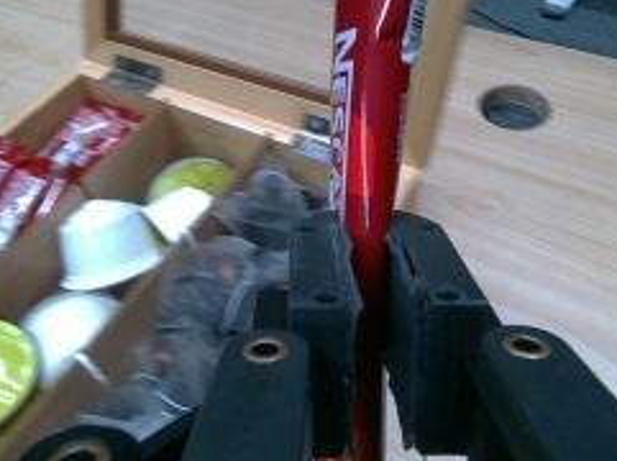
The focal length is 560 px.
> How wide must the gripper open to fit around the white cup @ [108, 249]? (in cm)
Approximately 4.4 centimetres.
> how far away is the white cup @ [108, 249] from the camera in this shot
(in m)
Roughly 0.259 metres.
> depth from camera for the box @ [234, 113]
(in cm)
Roughly 30.0 centimetres.
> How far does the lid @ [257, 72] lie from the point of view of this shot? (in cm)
30.0 centimetres, roughly.
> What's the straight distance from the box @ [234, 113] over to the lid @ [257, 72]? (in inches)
My estimate is 1.0 inches.
